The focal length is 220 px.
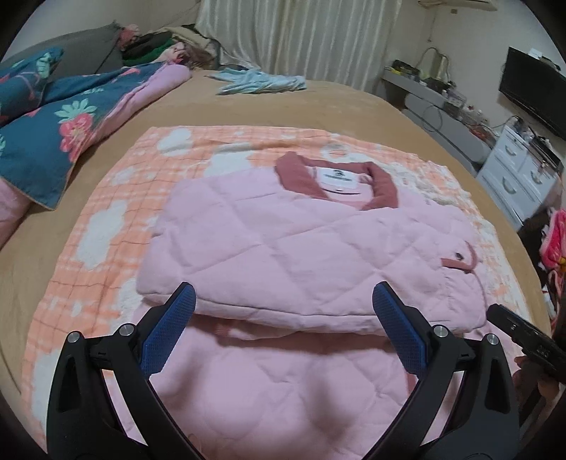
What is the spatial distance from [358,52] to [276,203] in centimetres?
275.0

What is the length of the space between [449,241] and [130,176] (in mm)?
588

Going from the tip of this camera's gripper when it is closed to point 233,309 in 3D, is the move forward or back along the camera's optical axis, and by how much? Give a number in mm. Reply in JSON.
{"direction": "forward", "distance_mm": 24}

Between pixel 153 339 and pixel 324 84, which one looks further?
pixel 324 84

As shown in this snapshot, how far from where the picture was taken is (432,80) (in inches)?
60.62

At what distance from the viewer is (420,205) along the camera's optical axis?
0.373 metres

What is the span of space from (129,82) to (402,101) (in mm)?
2708

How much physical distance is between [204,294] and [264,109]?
0.702m

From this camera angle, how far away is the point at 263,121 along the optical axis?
0.604m

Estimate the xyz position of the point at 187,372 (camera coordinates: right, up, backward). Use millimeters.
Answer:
(-84, -129, -147)

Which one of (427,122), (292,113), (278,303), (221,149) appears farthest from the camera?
(427,122)

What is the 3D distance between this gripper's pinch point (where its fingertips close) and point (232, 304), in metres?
0.050

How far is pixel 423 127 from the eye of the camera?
1557mm

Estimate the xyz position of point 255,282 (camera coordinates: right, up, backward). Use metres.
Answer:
(-0.021, -0.044, -0.165)

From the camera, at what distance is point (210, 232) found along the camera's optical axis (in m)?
0.216

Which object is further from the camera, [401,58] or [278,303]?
[401,58]

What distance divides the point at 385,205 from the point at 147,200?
16.54 inches

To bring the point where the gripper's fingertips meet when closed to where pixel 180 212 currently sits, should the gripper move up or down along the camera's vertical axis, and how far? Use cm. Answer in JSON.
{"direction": "up", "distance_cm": 5.0}

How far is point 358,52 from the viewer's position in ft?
6.104

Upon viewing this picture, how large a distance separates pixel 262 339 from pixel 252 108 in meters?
0.730

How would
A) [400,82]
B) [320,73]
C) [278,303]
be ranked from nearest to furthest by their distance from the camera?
[278,303] → [400,82] → [320,73]

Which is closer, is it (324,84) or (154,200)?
(154,200)

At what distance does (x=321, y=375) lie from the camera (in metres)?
0.166

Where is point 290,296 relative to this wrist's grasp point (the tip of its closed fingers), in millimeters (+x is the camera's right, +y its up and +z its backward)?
(7, -18, -27)

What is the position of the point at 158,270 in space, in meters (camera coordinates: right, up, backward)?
(-0.121, -0.044, -0.185)

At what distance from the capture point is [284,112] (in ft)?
2.244

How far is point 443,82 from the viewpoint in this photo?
4.706 feet
